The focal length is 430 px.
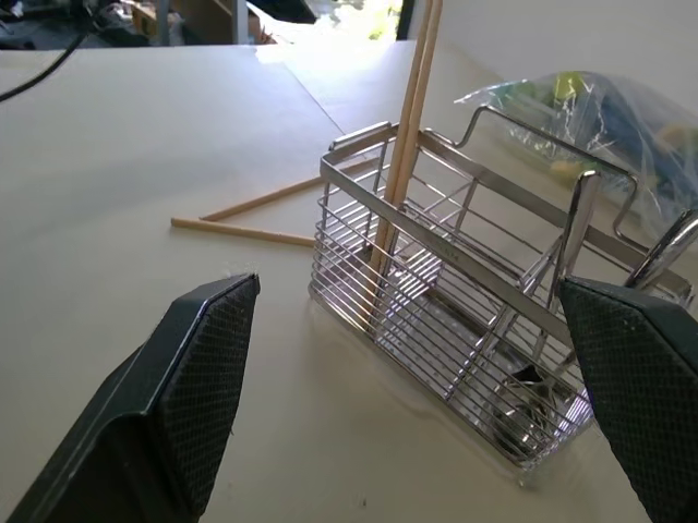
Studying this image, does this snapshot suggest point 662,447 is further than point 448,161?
No

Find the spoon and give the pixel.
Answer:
[574,245]

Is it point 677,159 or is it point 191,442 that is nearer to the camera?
point 191,442

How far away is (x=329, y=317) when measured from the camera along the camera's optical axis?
353 mm

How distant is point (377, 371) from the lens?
0.322m

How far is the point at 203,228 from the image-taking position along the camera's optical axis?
40.5cm

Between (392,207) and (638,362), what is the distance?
16.6 centimetres

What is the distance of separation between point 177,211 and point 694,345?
0.421 meters

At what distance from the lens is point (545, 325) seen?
191mm

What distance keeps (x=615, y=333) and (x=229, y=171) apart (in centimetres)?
45.1

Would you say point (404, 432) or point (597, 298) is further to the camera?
point (404, 432)

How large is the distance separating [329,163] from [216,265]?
0.530ft

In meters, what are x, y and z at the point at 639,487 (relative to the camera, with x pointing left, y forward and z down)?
(-0.050, 0.071, 0.038)

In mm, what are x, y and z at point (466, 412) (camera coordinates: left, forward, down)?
(-86, 300, 106)

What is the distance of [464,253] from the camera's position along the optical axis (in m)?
0.208

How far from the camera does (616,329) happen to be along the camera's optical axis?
79mm

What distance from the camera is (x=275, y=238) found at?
407 millimetres

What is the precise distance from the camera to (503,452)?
28.0 centimetres
